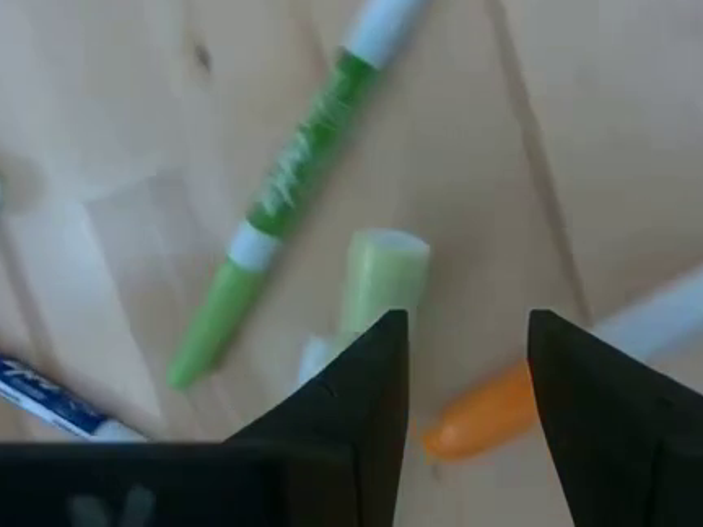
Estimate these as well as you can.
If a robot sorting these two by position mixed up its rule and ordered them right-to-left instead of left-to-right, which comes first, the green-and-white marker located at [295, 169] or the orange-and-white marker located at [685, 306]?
the orange-and-white marker
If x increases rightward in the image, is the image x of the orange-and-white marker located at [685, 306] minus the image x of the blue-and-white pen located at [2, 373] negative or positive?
positive
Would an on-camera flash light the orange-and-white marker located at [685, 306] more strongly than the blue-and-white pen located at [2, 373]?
yes
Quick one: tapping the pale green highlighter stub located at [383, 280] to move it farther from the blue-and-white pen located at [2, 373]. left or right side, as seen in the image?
left
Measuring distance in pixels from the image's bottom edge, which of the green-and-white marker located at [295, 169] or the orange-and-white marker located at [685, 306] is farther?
the green-and-white marker
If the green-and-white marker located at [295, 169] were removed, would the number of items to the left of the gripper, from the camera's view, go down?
yes
